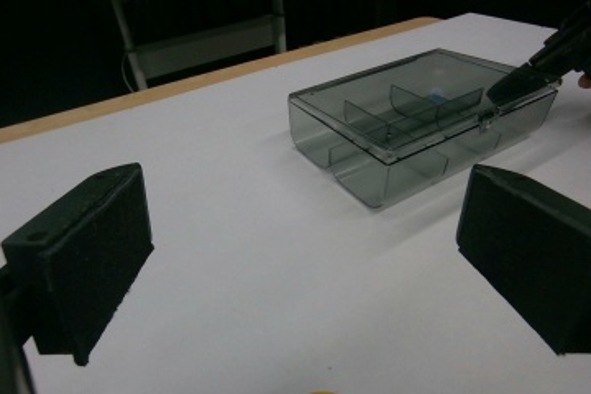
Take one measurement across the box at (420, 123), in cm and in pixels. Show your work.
Real span: about 20.6 cm
Opposite edges: (309, 158), (557, 82)
Span in the image = sqrt((557 - 309)^2 + (158 - 82)^2) = 259 px
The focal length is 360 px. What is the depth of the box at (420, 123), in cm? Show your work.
Depth = focal length * real span / span in the image = 360 * 20.6 / 259 = 28.6 cm
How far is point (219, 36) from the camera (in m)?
1.718
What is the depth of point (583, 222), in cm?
6.7
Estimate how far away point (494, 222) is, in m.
0.087
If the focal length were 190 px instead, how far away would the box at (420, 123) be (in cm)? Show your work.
Depth = focal length * real span / span in the image = 190 * 20.6 / 259 = 15.1 cm
